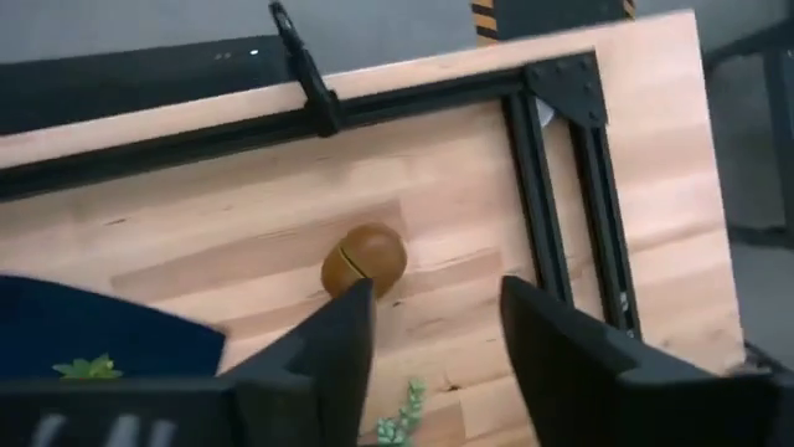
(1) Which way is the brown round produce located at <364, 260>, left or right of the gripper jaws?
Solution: Left.
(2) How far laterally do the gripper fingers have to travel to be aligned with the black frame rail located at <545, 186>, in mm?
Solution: Right 104mm.
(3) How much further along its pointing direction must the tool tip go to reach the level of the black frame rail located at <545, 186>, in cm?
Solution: 22.4cm.
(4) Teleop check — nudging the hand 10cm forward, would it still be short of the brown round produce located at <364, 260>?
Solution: Yes.
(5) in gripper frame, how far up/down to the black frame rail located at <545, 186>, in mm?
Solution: Down 31mm.
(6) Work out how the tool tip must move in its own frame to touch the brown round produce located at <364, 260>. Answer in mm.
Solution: Left 39mm / down 65mm / forward 157mm.
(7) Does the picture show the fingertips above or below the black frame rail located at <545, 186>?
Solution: Below.
